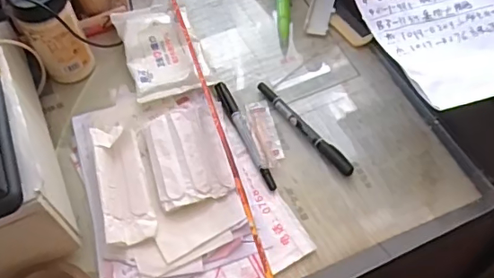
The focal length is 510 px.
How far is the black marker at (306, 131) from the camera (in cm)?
51.5
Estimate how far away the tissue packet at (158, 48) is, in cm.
56.9
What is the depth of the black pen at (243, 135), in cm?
51.4
